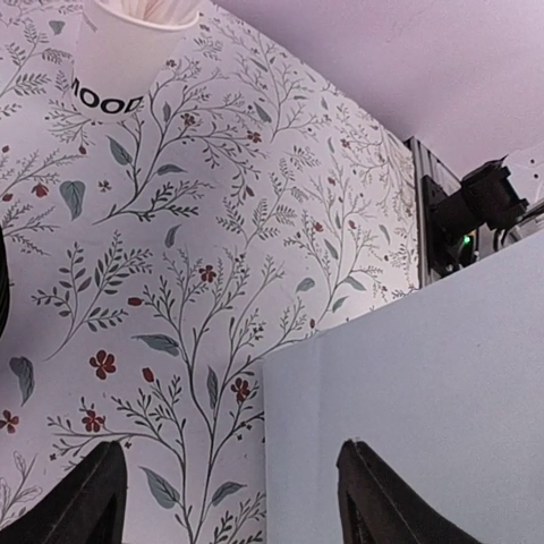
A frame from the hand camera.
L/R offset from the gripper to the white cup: left: 8cm
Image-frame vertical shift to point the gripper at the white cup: up
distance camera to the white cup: 23cm
